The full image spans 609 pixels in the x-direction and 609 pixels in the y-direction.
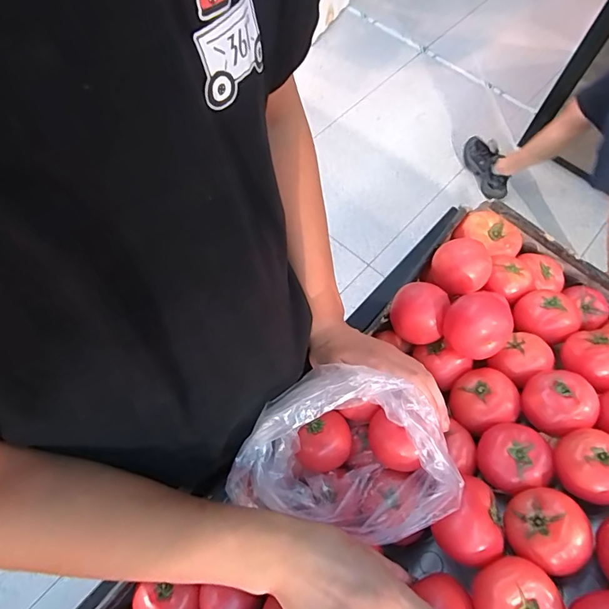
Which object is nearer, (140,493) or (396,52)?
(140,493)

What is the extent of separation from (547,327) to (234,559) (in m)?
0.42

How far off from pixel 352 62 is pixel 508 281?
77.62 inches

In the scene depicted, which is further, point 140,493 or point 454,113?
point 454,113

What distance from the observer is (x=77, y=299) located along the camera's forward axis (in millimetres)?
199

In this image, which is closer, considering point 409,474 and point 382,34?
point 409,474

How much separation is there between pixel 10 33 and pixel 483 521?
450 millimetres

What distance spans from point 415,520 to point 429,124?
6.343ft

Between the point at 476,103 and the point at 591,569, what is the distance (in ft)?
6.76

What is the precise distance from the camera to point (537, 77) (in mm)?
2077

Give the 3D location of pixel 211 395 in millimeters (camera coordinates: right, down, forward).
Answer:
(-75, 73, 343)

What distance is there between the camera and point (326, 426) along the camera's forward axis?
1.470 ft

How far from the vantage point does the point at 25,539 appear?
29.9 cm

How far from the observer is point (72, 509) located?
1.043ft

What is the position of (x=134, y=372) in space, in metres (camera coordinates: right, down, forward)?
(-0.107, 0.043, 0.268)

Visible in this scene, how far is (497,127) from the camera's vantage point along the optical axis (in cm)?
188.7

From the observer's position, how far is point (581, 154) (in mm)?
1617

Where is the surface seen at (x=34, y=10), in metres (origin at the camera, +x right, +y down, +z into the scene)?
(-0.099, -0.108, 0.156)

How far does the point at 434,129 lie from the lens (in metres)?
1.94

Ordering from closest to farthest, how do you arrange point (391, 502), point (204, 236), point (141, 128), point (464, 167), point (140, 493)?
point (141, 128)
point (204, 236)
point (140, 493)
point (391, 502)
point (464, 167)

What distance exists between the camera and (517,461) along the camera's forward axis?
0.41 meters

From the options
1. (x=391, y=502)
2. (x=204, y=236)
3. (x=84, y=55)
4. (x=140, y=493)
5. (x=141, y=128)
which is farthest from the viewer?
(x=391, y=502)

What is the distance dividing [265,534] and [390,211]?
62.22 inches
